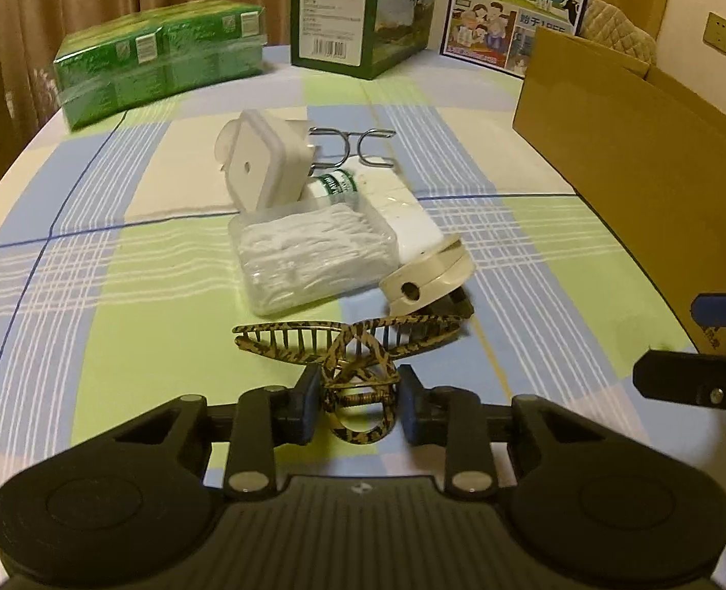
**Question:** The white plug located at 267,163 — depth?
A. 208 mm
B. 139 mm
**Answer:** A

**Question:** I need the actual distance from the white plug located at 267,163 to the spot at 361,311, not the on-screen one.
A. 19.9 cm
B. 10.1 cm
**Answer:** B

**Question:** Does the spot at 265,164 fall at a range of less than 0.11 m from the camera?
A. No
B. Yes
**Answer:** A

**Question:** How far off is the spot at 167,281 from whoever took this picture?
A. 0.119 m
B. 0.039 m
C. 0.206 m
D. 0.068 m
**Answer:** C

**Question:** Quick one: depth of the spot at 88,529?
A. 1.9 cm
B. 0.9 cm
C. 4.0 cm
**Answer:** C

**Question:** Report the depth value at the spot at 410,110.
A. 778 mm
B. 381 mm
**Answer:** B

